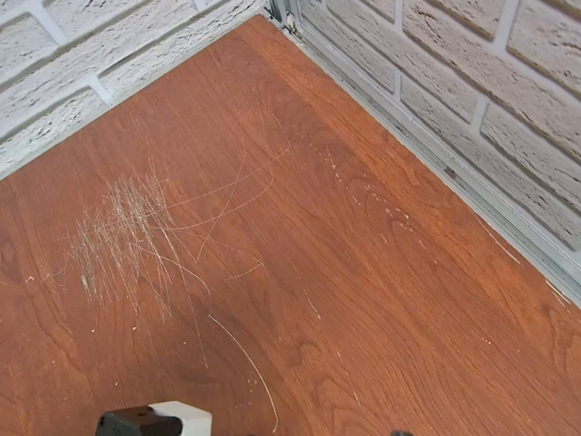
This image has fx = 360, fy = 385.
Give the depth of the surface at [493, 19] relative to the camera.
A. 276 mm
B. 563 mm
A

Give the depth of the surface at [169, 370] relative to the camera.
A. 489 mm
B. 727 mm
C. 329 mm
C

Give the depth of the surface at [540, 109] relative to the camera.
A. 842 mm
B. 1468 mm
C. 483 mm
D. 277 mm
D

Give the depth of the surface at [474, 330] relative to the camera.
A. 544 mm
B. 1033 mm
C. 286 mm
C

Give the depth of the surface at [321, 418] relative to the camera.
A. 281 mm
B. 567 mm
A

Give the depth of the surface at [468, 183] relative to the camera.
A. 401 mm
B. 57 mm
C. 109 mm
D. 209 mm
A

